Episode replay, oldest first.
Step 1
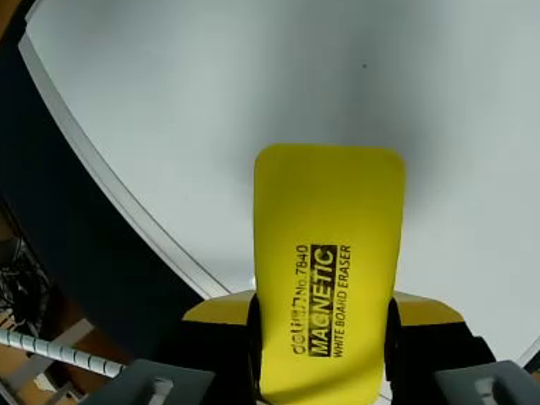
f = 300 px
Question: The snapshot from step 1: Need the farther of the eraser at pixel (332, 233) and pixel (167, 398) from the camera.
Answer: eraser at pixel (332, 233)

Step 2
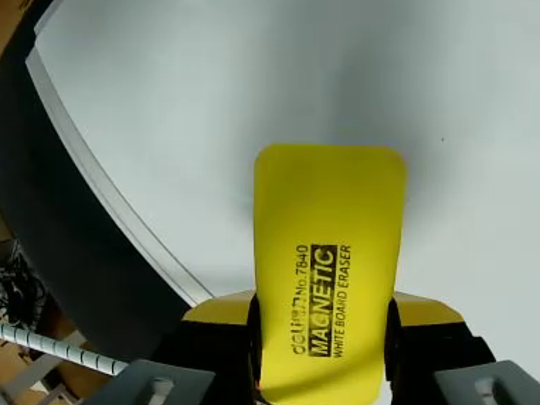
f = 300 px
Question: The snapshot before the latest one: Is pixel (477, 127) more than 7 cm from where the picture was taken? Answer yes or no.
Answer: yes

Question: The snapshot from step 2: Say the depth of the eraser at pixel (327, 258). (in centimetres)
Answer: 8.7

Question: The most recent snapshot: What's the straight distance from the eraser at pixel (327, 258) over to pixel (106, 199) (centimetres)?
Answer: 15.7

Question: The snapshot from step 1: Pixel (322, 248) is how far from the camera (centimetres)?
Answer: 8.6

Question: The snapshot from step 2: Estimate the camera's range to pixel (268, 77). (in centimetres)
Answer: 15.4

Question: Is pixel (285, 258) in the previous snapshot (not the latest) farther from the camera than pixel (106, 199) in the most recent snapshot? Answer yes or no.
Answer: no

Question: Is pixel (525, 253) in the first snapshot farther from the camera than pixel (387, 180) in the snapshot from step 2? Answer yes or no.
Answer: yes

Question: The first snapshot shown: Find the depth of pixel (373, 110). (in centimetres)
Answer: 15.8

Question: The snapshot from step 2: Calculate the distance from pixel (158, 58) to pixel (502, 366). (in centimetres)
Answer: 21.2

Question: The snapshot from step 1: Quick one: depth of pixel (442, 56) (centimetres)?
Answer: 14.5

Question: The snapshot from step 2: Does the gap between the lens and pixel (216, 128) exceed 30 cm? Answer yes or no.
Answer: no

